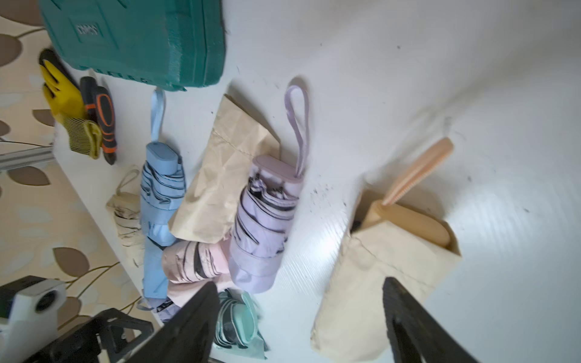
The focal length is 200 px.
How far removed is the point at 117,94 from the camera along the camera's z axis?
325mm

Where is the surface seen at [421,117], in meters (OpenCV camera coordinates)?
(0.086, -0.039, 0.139)

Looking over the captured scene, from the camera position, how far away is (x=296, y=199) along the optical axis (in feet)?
0.645

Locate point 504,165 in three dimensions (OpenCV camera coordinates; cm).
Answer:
(13.1, -0.7, 12.7)

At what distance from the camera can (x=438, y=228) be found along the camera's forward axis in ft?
0.449

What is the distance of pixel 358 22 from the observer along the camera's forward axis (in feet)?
0.455

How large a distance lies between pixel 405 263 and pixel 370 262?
0.078 feet

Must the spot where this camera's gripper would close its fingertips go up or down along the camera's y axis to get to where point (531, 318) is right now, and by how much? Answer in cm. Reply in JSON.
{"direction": "down", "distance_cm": 4.5}

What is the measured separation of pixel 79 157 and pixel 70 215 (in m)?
0.277

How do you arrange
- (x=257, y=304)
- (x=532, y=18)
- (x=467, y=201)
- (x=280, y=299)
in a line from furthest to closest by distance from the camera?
(x=257, y=304), (x=280, y=299), (x=467, y=201), (x=532, y=18)

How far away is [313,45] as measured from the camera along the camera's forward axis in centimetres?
15.7

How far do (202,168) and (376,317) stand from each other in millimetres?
207

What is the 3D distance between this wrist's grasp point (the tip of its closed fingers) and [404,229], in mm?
83

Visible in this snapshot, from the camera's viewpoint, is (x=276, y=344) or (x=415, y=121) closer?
(x=415, y=121)

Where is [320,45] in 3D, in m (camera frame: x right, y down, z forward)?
(0.019, -0.094, 0.155)

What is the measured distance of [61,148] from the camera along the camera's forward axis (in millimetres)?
584

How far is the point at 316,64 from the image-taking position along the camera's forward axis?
0.527ft

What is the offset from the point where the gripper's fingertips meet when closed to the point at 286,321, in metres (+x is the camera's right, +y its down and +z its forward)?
(-0.014, 0.149, 0.208)

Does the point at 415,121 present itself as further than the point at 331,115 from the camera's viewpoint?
No

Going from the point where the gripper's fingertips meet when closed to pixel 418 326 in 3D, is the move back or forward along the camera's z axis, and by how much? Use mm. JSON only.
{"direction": "back", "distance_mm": 27}

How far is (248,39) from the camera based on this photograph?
0.593ft

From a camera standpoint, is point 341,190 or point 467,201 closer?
point 467,201

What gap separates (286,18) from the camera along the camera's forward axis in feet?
0.524

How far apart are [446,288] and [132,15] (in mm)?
331

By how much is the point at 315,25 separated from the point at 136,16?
141 mm

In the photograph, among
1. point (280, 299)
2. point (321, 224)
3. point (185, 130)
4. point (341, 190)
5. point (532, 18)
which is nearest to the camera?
point (532, 18)

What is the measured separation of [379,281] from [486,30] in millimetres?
159
